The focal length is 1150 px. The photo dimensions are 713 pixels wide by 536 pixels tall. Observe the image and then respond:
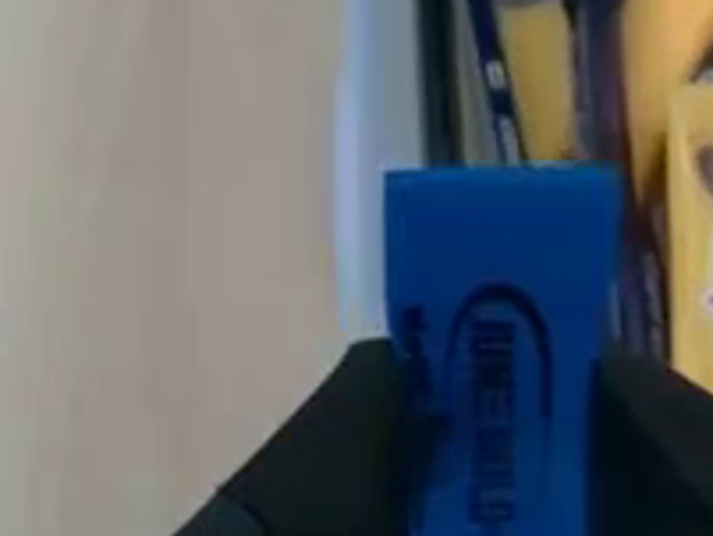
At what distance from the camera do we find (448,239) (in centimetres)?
9.9

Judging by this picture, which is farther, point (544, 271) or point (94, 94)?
point (94, 94)

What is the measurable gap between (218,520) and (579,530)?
0.05m

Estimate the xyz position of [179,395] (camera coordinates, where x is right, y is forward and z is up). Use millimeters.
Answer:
(-33, 216, -23)

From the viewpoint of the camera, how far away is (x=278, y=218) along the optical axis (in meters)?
0.22

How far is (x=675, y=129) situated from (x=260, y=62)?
92 mm

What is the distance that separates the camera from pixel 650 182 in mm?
176

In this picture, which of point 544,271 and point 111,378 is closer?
point 544,271

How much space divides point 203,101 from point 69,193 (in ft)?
0.11

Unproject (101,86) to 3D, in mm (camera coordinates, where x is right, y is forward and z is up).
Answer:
(-52, 237, 38)

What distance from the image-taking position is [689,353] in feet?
0.52

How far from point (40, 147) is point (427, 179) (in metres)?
0.16

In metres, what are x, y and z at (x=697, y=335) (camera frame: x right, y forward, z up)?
(0.047, 0.158, -0.009)

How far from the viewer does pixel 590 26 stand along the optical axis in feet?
0.62

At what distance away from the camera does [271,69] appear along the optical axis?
0.739 ft

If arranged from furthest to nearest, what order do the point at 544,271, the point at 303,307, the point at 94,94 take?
the point at 94,94
the point at 303,307
the point at 544,271

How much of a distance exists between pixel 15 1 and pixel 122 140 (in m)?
0.04

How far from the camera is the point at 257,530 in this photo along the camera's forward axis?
0.225 ft

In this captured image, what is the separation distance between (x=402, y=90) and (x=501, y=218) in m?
0.11

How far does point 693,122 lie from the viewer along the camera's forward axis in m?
0.17

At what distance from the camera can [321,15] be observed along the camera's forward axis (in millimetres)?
224

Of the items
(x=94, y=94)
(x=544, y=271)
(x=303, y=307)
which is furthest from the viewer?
(x=94, y=94)
